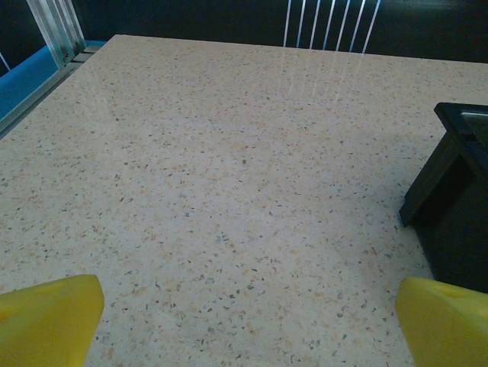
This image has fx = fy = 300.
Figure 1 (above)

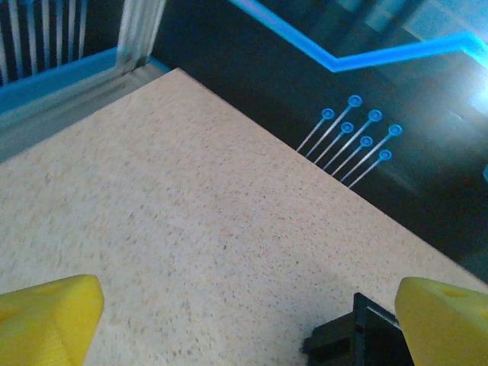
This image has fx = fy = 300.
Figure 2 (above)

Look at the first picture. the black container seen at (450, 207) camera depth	16.9 cm
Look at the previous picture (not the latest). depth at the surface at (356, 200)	22.7 cm
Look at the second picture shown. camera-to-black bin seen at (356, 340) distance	23.6 cm
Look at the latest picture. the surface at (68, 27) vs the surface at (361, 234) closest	the surface at (68, 27)
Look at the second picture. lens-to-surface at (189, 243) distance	31.2 cm
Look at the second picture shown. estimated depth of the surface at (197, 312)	27.2 cm
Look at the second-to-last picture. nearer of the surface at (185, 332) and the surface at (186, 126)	the surface at (185, 332)
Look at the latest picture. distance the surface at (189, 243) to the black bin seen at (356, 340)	17.8 cm
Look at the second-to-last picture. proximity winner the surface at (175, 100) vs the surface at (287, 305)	the surface at (287, 305)
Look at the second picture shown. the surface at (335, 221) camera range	44.1 cm
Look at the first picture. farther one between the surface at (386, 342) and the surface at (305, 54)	the surface at (305, 54)
